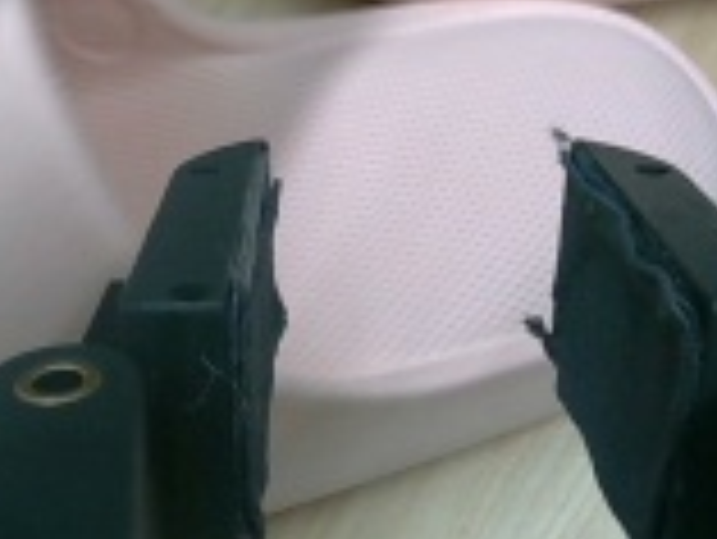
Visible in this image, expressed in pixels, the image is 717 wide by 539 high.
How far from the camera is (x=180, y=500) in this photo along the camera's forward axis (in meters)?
0.083

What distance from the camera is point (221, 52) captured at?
0.218 metres

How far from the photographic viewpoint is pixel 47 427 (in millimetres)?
71

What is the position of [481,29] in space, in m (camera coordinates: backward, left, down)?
(-0.221, -0.027, -0.054)

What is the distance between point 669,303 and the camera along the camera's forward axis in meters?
0.085

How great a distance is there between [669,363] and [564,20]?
15.4 cm

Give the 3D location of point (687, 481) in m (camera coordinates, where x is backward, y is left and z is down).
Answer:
(-0.085, -0.028, 0.018)

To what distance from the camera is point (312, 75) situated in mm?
212

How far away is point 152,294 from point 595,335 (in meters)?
0.046

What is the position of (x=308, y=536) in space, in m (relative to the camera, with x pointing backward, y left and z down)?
(-0.188, 0.010, 0.050)

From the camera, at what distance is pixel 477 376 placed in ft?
0.598

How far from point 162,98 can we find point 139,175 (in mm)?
20

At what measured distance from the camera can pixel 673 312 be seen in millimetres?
84

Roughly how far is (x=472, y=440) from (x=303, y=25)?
99 mm

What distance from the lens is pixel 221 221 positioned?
9.4 cm

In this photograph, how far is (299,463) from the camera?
17.7 cm
